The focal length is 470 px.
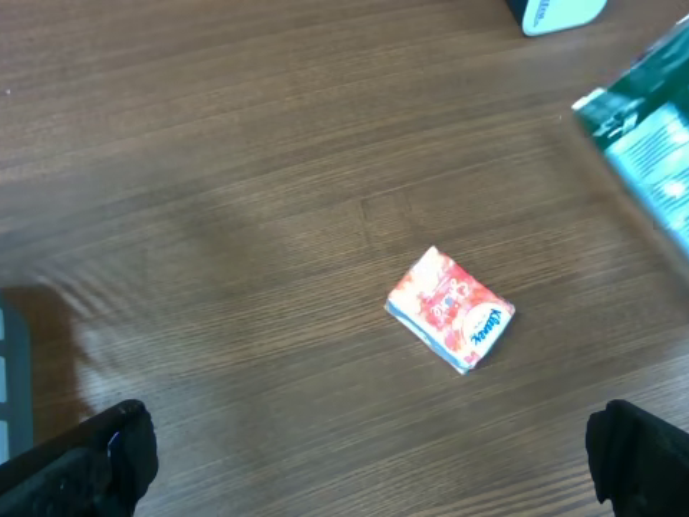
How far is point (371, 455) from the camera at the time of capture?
30.2 cm

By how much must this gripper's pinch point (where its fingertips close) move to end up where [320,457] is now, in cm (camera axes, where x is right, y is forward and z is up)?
(-2.1, 20.7, -9.5)

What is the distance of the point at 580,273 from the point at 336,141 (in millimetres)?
220

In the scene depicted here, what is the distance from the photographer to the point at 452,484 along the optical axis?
0.969 ft

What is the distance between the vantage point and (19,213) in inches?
14.38

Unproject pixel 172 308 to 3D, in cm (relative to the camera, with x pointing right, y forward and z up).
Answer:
(-12.0, 33.8, -3.5)

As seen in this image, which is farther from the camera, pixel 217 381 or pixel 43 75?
pixel 43 75

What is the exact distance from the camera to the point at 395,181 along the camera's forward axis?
0.373 meters

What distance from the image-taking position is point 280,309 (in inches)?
13.26

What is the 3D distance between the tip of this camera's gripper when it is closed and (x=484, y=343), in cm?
22.4

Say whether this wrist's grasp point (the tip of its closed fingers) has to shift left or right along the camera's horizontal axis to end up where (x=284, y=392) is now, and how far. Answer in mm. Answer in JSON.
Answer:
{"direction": "left", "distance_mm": 46}

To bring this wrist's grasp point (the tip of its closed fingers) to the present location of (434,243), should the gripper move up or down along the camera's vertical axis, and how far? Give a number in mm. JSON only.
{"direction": "up", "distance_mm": 46}

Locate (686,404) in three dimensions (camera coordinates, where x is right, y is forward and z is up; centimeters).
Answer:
(24.3, 31.0, -10.4)

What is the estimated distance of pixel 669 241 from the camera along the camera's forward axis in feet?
1.159

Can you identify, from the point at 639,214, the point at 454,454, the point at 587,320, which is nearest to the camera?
the point at 454,454

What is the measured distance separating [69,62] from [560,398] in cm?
47.9

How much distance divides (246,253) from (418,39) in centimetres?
25.3

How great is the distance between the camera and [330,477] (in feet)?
0.977

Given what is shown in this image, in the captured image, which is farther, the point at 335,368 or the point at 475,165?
the point at 475,165

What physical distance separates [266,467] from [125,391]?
0.107 m

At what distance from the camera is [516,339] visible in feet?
1.075

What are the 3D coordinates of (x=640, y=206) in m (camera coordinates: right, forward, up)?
(0.244, 0.365, 0.043)

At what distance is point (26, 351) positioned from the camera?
0.322 m

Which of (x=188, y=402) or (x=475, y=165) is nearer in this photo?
(x=188, y=402)

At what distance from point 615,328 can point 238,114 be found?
341mm

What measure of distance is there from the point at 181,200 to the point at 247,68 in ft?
0.443

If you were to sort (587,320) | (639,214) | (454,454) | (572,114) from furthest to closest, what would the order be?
(572,114) → (639,214) → (587,320) → (454,454)
